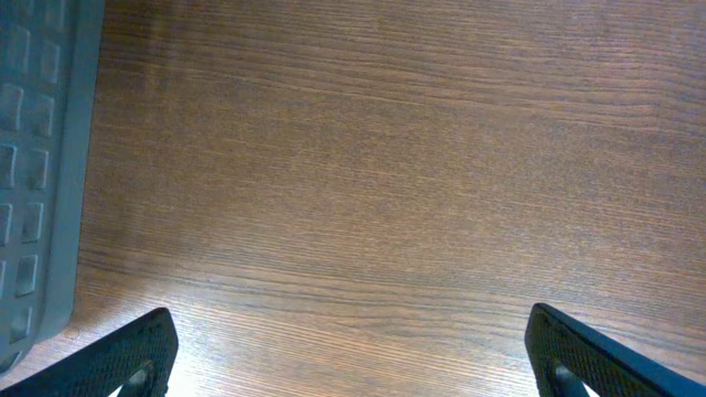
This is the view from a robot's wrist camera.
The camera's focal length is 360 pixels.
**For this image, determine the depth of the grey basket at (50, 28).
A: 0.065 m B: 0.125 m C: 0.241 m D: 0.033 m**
C

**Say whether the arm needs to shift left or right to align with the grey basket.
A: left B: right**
A

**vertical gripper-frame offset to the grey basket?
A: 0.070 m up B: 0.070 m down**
A

